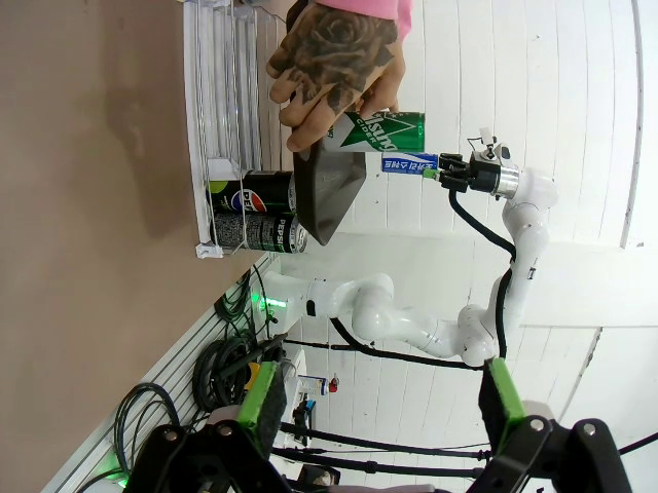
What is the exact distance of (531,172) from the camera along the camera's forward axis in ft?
2.560

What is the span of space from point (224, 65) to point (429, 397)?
2.333 metres

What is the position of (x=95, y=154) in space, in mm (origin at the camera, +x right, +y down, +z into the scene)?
(-229, -94, 306)

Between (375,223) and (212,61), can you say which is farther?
(375,223)

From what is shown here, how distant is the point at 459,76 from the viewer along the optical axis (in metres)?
1.667

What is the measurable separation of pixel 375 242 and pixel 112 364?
1753 mm

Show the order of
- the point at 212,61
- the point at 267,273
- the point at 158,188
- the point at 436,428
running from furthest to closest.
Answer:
the point at 436,428
the point at 267,273
the point at 212,61
the point at 158,188

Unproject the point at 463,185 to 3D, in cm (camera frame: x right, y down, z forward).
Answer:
(30.4, -14.7, 79.7)

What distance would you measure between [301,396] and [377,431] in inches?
59.44

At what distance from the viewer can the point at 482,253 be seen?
1.883 metres

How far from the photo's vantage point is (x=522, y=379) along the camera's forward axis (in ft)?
6.877

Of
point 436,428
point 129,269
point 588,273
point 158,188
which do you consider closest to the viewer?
point 129,269

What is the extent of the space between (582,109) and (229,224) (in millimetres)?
1926

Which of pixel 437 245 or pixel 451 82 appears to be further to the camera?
pixel 437 245

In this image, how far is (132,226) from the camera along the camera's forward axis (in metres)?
0.374

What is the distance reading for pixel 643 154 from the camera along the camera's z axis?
4.836ft

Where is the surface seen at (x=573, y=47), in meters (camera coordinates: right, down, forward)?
(1.278, -1.060, 1.434)

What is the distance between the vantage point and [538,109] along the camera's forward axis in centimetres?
160.9

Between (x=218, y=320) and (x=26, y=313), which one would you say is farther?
(x=218, y=320)

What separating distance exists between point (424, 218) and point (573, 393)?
1.661 m

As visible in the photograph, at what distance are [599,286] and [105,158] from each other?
2366mm

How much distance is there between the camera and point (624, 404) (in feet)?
6.452

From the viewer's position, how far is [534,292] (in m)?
1.918
